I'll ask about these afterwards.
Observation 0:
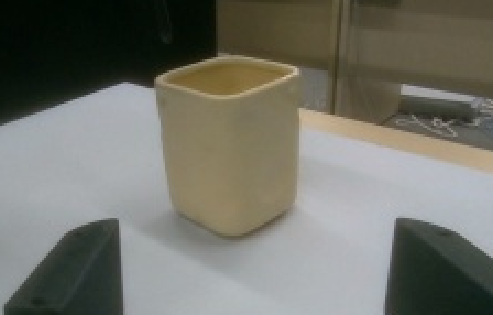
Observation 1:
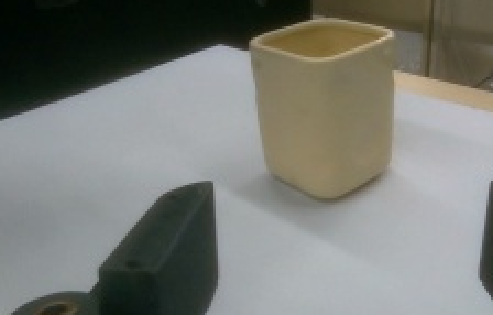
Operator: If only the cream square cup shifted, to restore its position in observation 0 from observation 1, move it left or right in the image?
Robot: Left.
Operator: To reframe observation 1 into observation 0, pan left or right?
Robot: Right.
